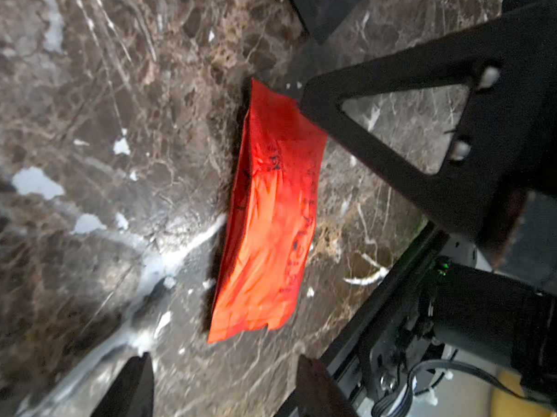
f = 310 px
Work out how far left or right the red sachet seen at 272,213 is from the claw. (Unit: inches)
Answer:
right 0.7 inches
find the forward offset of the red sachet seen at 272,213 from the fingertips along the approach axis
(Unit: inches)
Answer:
2.2 inches
